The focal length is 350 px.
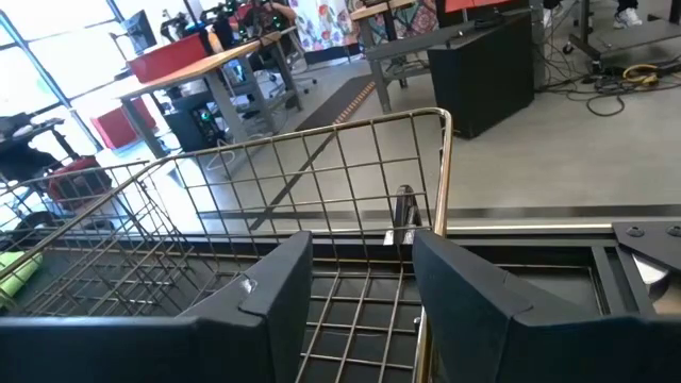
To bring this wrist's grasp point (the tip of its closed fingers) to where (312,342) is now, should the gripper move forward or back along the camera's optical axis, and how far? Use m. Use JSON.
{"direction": "forward", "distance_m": 0.156}

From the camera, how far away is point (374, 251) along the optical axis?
1.048 ft

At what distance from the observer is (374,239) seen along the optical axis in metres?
0.32

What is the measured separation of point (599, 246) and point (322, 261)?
22.4 cm

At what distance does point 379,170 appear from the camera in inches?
84.83

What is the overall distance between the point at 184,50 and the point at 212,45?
28.0 cm

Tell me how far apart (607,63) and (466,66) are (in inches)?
48.57

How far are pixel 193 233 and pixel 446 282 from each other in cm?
39.0

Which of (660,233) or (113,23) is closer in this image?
(660,233)

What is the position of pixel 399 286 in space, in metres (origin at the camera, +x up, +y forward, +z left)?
(-0.077, 0.278, -0.047)

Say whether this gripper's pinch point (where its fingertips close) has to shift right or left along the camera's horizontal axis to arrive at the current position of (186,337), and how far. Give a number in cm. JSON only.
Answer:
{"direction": "left", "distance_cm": 2.5}

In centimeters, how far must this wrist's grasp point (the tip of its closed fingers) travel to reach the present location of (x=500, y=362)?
5.1

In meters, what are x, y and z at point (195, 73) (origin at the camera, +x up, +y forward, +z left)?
(0.770, 2.250, 0.952)

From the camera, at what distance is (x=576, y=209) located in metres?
1.42

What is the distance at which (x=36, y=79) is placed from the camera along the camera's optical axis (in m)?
3.47

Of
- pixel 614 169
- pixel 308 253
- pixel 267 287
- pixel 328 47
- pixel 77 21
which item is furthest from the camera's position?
pixel 328 47

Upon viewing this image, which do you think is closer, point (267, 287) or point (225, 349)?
point (225, 349)

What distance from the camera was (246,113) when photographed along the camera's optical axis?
3405mm

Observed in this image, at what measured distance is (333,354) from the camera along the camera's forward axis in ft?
0.82

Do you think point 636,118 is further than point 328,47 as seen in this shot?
No

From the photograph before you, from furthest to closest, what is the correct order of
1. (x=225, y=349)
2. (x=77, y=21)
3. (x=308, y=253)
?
(x=77, y=21), (x=308, y=253), (x=225, y=349)

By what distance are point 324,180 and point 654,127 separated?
1796 mm

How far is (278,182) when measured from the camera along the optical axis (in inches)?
97.51

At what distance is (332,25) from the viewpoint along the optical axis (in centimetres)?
484.3

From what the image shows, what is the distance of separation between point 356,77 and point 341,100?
787mm

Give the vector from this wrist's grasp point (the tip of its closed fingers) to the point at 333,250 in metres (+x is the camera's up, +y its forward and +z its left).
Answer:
(-0.038, 0.225, 0.017)

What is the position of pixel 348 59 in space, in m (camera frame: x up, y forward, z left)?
(1.984, 5.165, -0.118)
